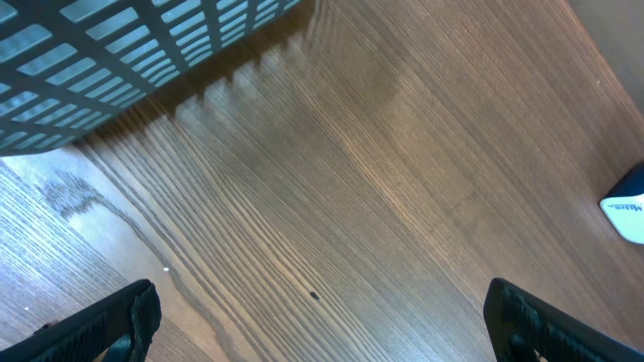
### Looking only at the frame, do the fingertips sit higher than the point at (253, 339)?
Yes.

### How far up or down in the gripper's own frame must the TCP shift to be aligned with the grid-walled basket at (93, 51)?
Shift 5.8 centimeters up.

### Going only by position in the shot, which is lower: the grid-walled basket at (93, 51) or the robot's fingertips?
In the shot, the robot's fingertips appear lower than the grid-walled basket at (93, 51).

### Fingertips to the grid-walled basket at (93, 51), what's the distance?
I estimate 18.6 centimeters.

